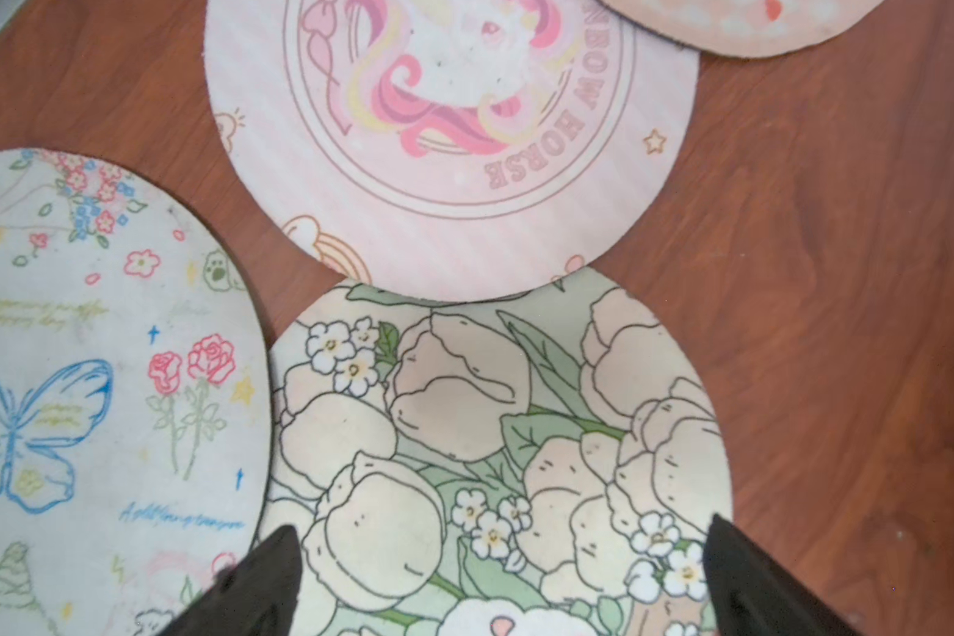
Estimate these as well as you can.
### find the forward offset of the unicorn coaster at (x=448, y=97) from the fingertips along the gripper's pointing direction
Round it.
10 cm

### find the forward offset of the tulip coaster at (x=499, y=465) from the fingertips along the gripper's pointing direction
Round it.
4 cm

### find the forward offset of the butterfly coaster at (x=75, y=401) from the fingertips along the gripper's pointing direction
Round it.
4 cm

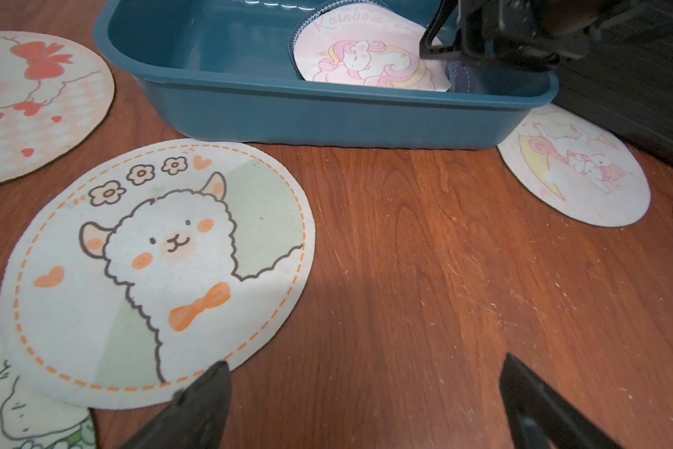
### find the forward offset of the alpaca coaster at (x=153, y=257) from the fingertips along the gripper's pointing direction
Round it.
8 cm

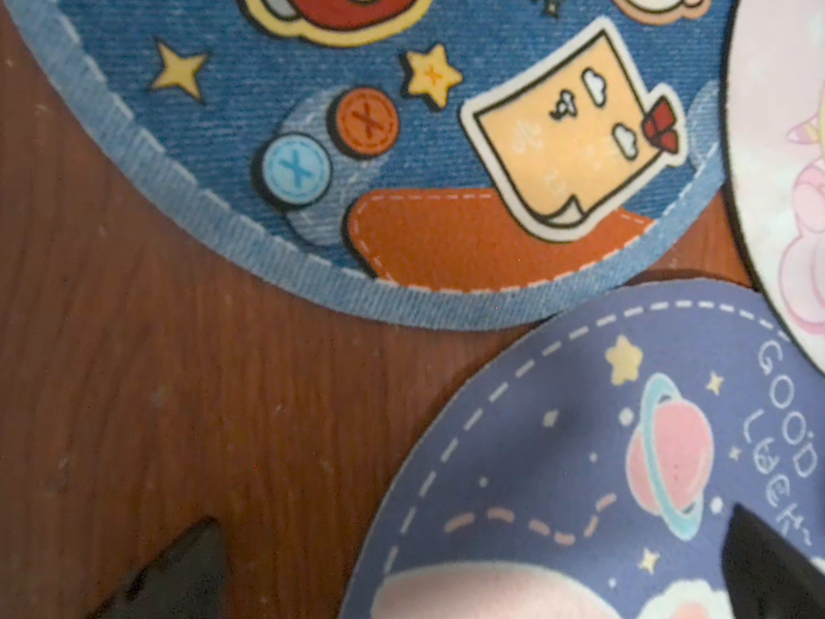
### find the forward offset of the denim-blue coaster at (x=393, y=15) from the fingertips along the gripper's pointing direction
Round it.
5 cm

